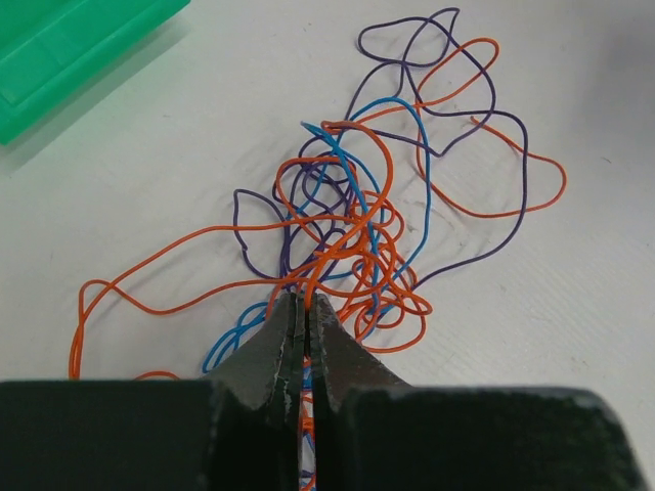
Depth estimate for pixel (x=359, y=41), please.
Depth: 10.7 in.
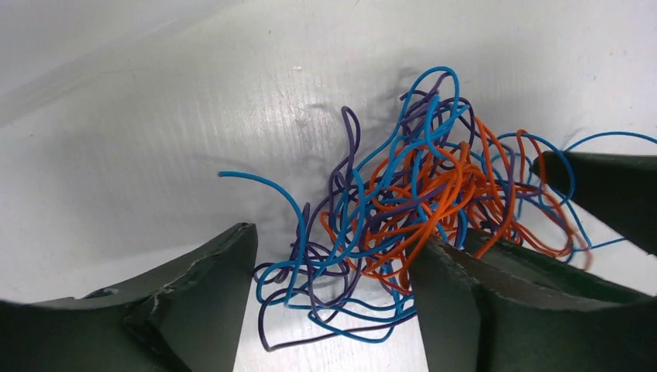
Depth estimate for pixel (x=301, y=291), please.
Depth: 6.9 in.
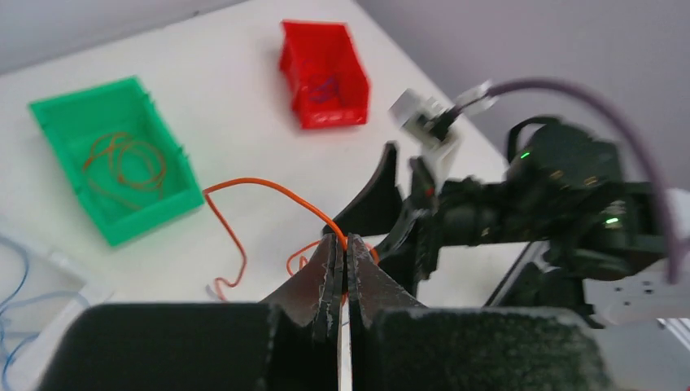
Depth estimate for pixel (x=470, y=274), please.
Depth: 23.4 in.
